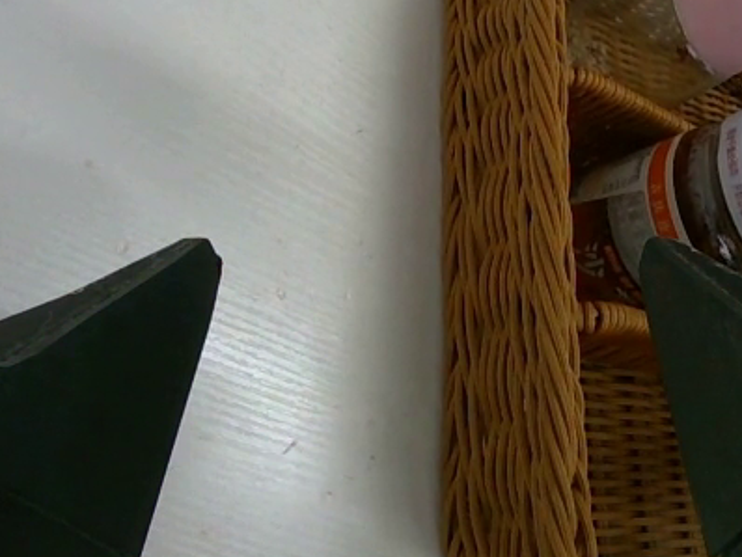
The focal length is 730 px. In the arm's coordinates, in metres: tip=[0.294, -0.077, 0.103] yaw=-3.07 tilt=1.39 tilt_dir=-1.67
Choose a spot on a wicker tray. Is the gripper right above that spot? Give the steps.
Wicker tray: at (563, 485)
Where the gripper would land: (228, 333)
Error right in the image ~ 0.073 m
Error up in the image ~ -0.041 m
Image right, in the arm's axes = (cos(yaw), sin(yaw)) = (cos(-3.07), sin(-3.07)) = (-0.997, -0.072)
Image up, in the arm's axes = (-sin(yaw), cos(yaw)) = (0.072, -0.997)
Move = error right * image right + error up * image up = 0.073 * (-0.997, -0.072) + (-0.041) * (0.072, -0.997) = (-0.076, 0.036) m
Target = tip + move = (0.294, -0.077) + (-0.076, 0.036) = (0.218, -0.041) m
Length of the move = sqrt((-0.076)**2 + 0.036**2) = 0.084 m
Lined up (within 0.02 m)? 0.084 >= 0.02, so no
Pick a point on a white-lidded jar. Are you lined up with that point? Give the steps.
White-lidded jar: at (737, 187)
Where the gripper would land: (228, 333)
Error right in the image ~ 0.124 m
Error up in the image ~ 0.048 m
Image right, in the arm's axes = (cos(yaw), sin(yaw)) = (cos(-3.07), sin(-3.07)) = (-0.997, -0.072)
Image up, in the arm's axes = (-sin(yaw), cos(yaw)) = (0.072, -0.997)
Move = error right * image right + error up * image up = 0.124 * (-0.997, -0.072) + 0.048 * (0.072, -0.997) = (-0.120, -0.057) m
Target = tip + move = (0.294, -0.077) + (-0.120, -0.057) = (0.174, -0.134) m
Length of the move = sqrt((-0.120)**2 + (-0.057)**2) = 0.133 m
Lined up (within 0.02 m)? 0.133 >= 0.02, so no
